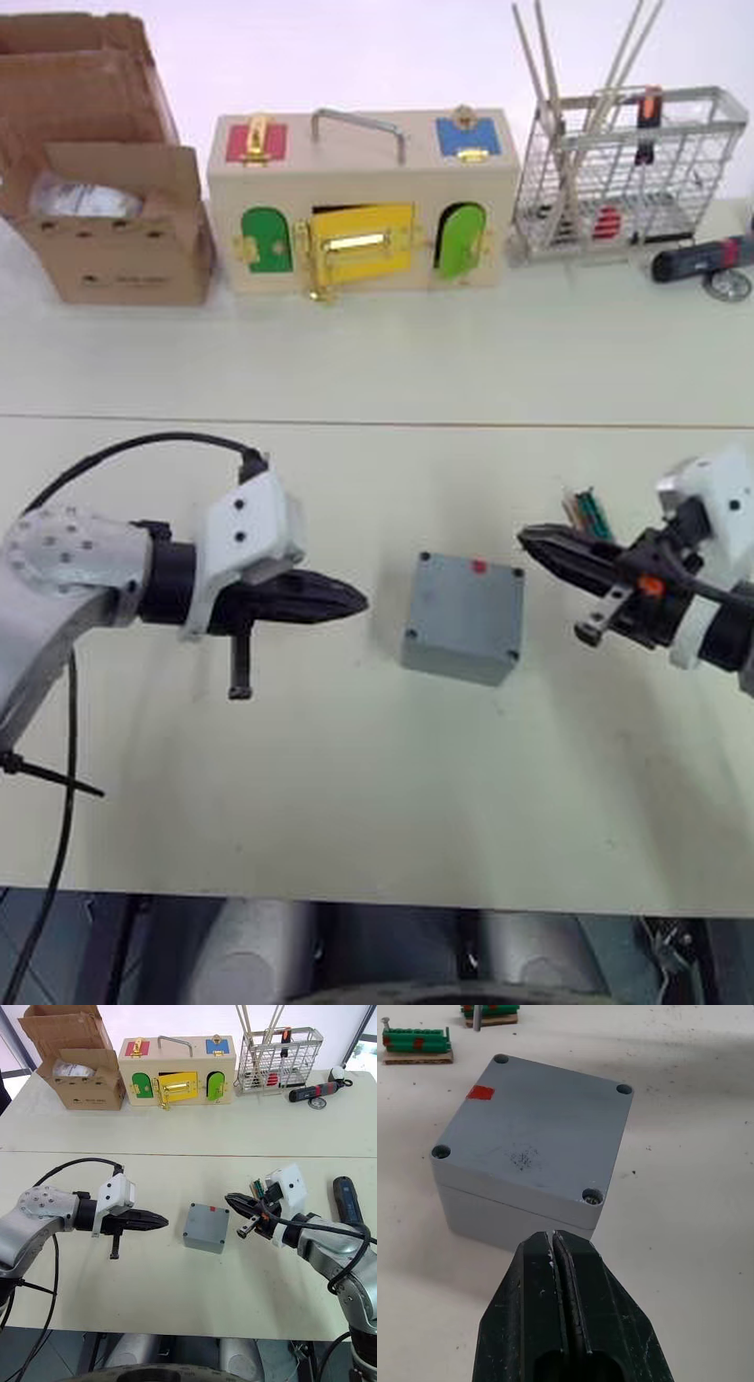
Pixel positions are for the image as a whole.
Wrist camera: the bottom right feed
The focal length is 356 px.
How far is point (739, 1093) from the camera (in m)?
0.260
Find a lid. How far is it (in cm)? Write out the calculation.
Position in the image: (533, 1137)
Opposite edges: (458, 1111), (614, 1159)
Apparent size = √((614 − 458)² + (1159 − 1111)²) = 163 px
Real size ≈ 6.9 cm
Distance = focal length × real size ÷ apparent size = 356 × 6.9 ÷ 163 = 15.1 cm
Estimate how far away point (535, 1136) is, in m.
0.145
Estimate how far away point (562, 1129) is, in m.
0.148
